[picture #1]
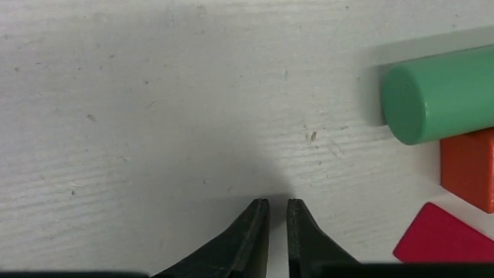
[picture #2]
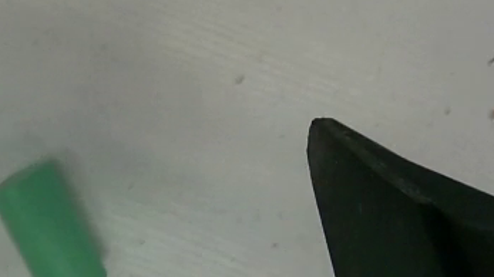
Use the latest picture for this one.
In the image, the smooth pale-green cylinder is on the left.
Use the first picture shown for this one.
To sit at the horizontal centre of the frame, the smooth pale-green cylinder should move left.
